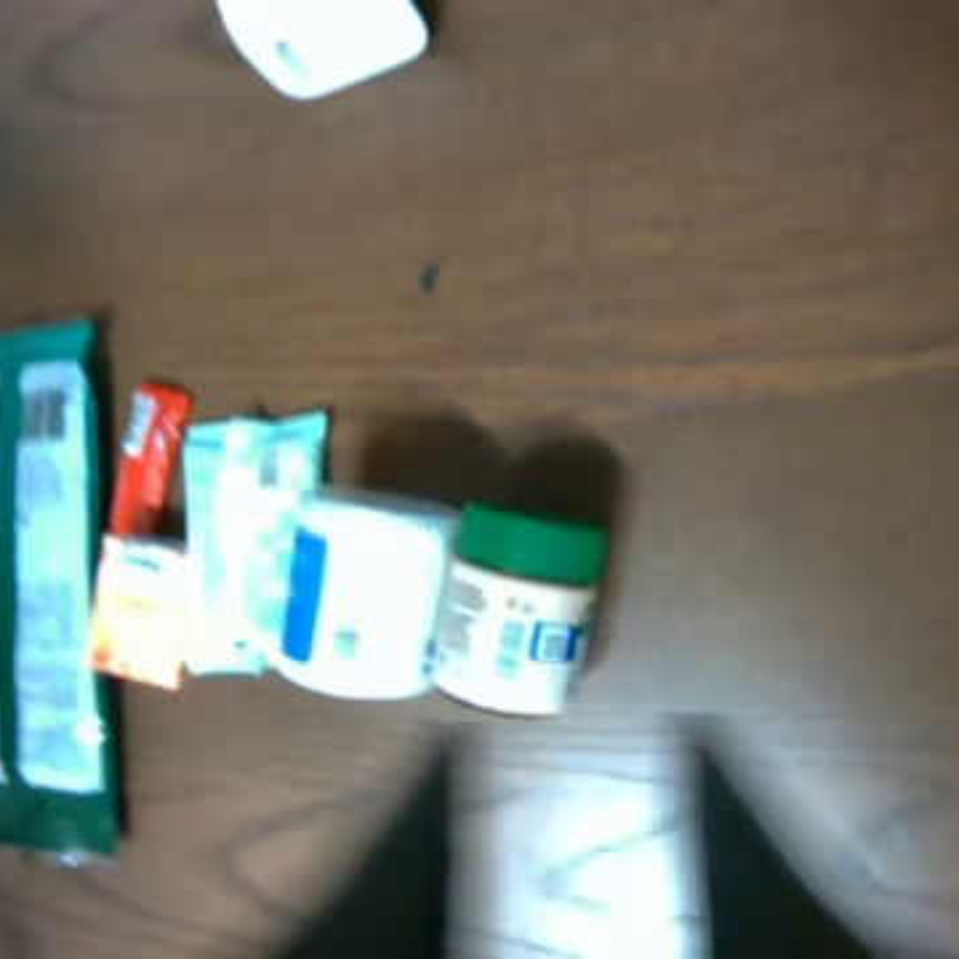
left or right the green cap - Left
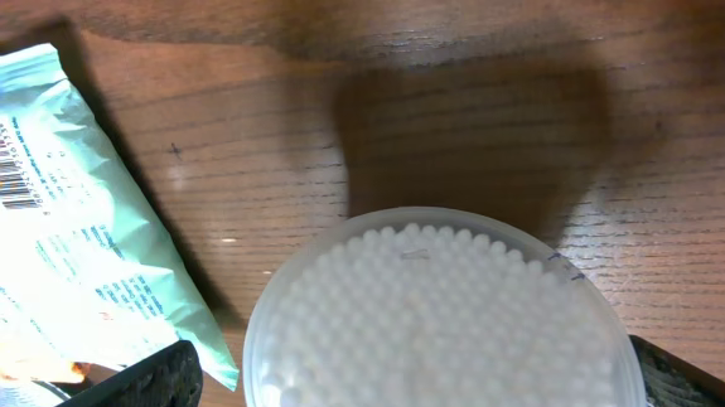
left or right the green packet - Left
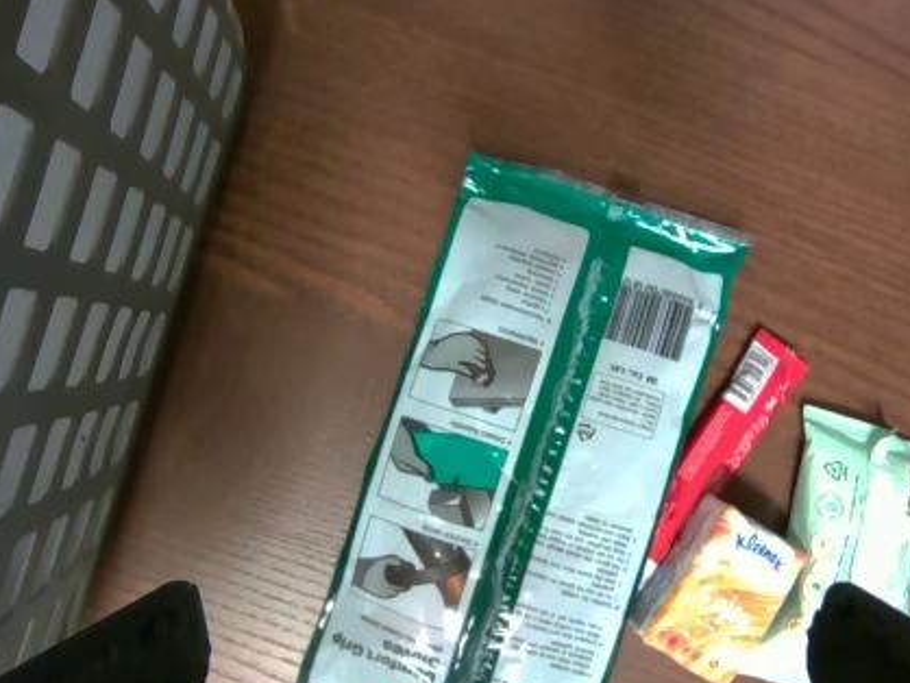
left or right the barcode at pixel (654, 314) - Right
